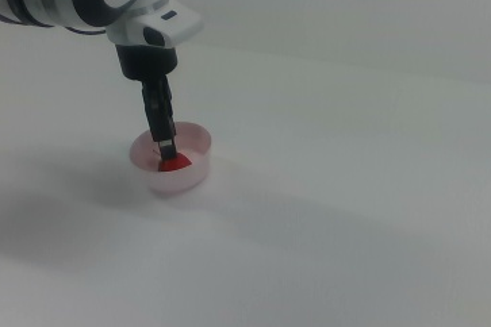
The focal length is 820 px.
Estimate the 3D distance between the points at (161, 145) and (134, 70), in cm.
11.2
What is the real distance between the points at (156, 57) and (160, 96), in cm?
5.3
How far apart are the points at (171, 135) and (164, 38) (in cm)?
14.6
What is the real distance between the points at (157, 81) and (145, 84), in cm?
1.6
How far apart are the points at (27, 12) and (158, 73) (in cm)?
18.8
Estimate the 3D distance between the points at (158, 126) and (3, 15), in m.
0.236
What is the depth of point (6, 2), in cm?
94.5
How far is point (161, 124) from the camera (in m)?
1.053
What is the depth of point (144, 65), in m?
1.041
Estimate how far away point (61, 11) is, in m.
0.914
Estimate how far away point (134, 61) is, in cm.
104.0
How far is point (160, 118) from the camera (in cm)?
105.3
